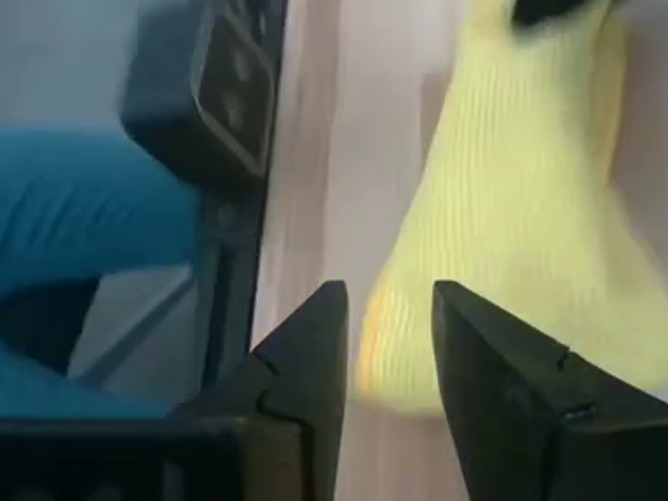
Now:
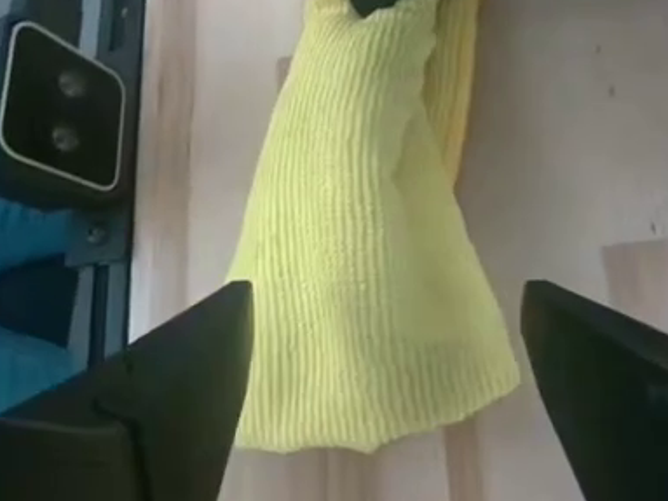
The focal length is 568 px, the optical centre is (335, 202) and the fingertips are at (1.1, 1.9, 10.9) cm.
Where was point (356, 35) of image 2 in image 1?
[527, 53]
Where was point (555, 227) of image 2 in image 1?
out of view
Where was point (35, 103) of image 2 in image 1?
[220, 78]
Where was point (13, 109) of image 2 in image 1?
[207, 76]
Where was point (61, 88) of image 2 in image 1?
[236, 70]
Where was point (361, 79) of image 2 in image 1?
[540, 87]
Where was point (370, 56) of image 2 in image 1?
[546, 69]
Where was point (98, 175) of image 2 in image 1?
[254, 152]
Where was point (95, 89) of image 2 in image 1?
[255, 77]
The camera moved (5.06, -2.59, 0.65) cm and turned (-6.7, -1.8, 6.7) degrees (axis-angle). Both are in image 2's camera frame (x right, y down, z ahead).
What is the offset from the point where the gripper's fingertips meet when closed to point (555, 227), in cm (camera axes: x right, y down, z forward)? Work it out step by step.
Match in image 1: out of view, so can't triangulate
Depth by eye: about 15.0 cm
Right of the camera = (x - centre x) * depth / focal length = (555 - 335) * 15.0 / 568 = 5.8 cm
Down from the camera = (y - centre y) * depth / focal length = (227 - 202) * 15.0 / 568 = 0.7 cm
Offset = (right, down, depth) - fingertips = (5.8, 0.7, 15.0) - (1.1, 1.9, 10.9) = (4.7, -1.2, 4.1) cm
Between the fingers? no
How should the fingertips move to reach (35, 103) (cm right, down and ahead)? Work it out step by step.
Match in image 1: (220, 78)
Lens distortion: small
With the camera's turn undone = (220, 78) rotated by (6.7, 1.8, -6.7) degrees = (217, 21)
Parallax in x = 217 - 35 = 182 px
Pixels from centre = 217 - 335 = -118 px
Depth = (focal length * move right - pixels from centre * move ahead) / parallax = (568 * 5.06 - (-118) * 0.65) / 182 = (2874.08 - (-76.7)) / 182 = 2950.78 / 182 = 16.2 cm
Right of the camera = (x - centre x) * depth / focal length = (35 - 335) * 16.2 / 568 = -8.6 cm
Down from the camera = (y - centre y) * depth / focal length = (103 - 202) * 16.2 / 568 = -2.8 cm
Offset = (right, down, depth) - fingertips = (-8.6, -2.8, 16.2) - (1.1, 1.9, 10.9) = (-9.7, -4.7, 5.3) cm
Between the fingers? no
